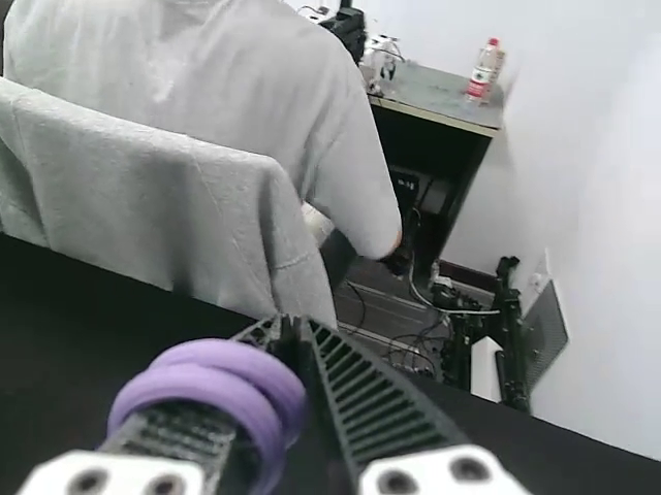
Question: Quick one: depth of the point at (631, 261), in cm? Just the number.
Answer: 100.2

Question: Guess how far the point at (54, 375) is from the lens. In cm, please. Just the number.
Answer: 47.7

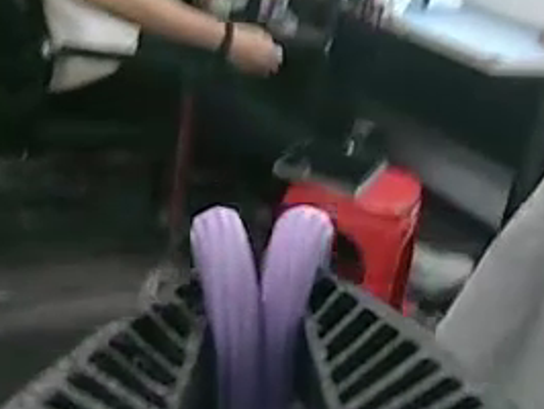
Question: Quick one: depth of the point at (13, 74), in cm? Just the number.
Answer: 192.6

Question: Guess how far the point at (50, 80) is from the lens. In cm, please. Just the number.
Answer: 192.8

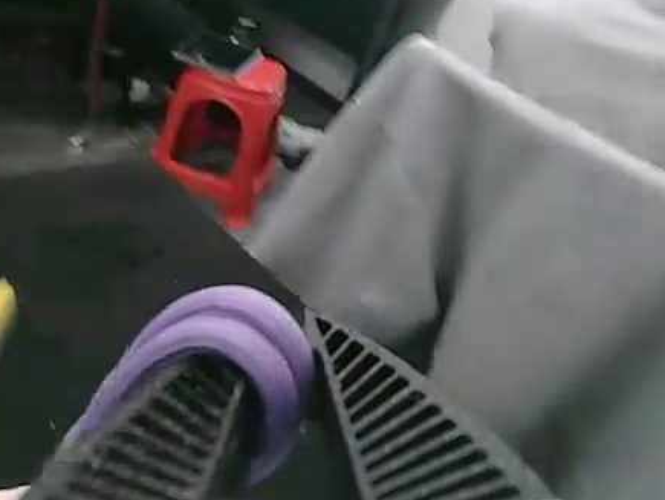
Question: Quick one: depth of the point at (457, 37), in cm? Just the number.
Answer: 243.7

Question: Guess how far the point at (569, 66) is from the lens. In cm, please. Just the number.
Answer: 76.7

